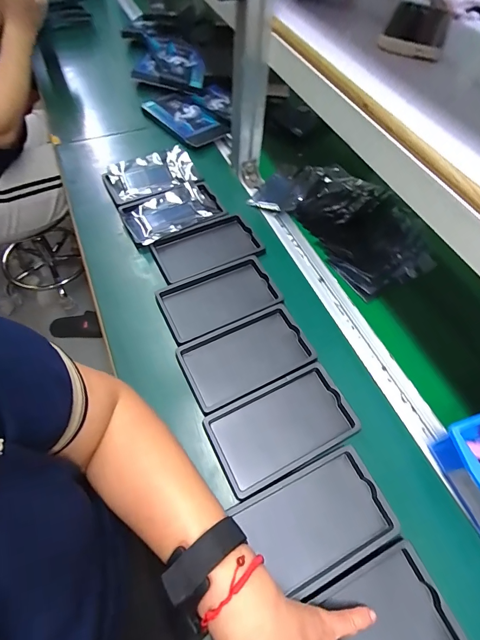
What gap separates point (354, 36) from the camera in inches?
19.81

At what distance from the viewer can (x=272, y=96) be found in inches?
29.40

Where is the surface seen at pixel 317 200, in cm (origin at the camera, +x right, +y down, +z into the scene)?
(13.0, -20.1, 57.0)

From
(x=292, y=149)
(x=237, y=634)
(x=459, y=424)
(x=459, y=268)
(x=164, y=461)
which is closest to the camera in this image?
(x=237, y=634)

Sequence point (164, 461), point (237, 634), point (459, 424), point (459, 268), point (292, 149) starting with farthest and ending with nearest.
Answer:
point (292, 149), point (459, 268), point (459, 424), point (164, 461), point (237, 634)

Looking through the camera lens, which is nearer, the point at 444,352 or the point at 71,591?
the point at 71,591

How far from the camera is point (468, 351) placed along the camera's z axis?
0.534m

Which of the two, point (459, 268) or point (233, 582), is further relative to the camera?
point (459, 268)

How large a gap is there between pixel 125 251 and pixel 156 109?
0.385m

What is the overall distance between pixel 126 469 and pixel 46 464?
0.227 ft

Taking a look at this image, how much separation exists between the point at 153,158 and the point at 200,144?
0.357 ft

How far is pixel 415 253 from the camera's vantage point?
0.523m

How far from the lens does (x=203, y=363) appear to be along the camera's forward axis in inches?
16.53

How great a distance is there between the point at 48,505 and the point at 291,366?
0.913 ft

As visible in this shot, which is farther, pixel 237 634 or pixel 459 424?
pixel 459 424

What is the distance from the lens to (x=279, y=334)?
447mm

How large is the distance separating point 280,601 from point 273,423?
16.6 cm

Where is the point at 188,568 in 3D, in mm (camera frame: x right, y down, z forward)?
(-37, 180, 246)

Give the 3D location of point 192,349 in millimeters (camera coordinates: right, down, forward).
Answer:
(-60, 37, 431)

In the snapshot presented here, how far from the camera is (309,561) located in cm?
34.3

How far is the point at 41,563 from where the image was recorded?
0.216 meters

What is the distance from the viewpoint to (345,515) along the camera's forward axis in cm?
36.1

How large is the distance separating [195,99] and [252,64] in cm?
27.8
